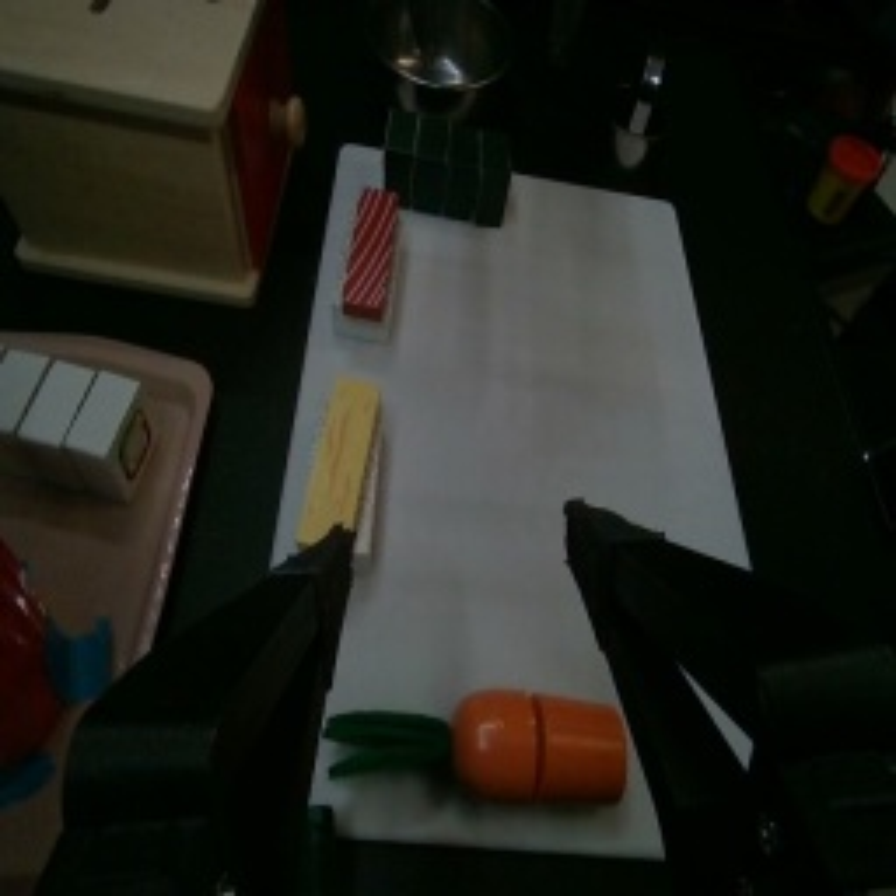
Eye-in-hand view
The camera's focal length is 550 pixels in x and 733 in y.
Q: If a plate must go to the left of both the yellow block near (337, 481) and the carrot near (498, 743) in the image, which one must it go beside, the carrot or the yellow block near (337, 481)?
A: The yellow block.
Q: Reading the objects left to right like words in a sentence, does the carrot come before or after the yellow block near (337, 481)?
A: After.
